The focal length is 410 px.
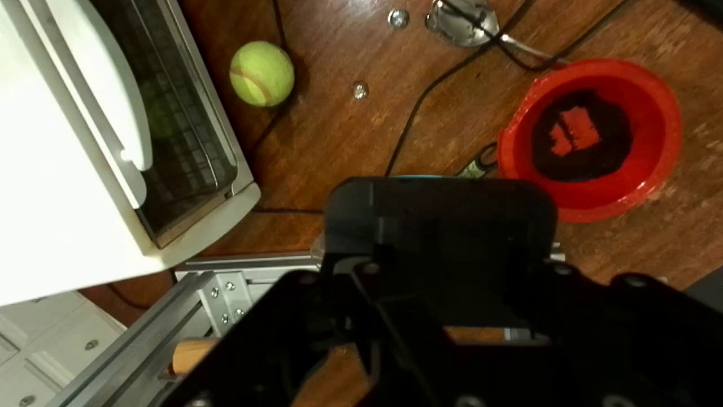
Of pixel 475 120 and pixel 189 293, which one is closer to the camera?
pixel 475 120

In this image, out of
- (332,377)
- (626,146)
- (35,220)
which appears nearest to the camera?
(35,220)

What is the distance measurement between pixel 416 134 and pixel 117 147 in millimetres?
277

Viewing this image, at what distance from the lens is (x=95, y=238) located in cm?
32.4

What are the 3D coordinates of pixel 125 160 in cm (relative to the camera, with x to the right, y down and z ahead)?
(-17.2, -3.2, 29.8)

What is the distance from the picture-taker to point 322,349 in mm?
119

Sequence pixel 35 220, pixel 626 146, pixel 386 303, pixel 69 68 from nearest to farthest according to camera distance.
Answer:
pixel 386 303 < pixel 69 68 < pixel 35 220 < pixel 626 146

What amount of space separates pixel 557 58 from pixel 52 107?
1.353 feet

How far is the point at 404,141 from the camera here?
1.472 ft

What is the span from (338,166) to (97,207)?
0.241m

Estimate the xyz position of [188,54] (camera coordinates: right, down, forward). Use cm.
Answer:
(-18.0, -15.4, 42.4)

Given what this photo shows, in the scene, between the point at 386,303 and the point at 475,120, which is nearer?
the point at 386,303

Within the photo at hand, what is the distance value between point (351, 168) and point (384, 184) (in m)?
0.320

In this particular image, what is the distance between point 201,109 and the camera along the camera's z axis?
0.441m

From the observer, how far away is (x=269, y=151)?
0.486 metres

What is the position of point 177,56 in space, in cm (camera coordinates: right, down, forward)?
(-19.1, -15.1, 42.3)

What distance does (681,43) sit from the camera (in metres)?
0.365

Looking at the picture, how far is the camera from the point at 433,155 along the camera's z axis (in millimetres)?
448

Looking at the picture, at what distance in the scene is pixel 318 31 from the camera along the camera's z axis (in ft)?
1.382

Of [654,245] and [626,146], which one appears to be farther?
[654,245]

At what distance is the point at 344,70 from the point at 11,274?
356mm

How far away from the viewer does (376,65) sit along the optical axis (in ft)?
1.386

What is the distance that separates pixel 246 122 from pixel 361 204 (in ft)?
1.189
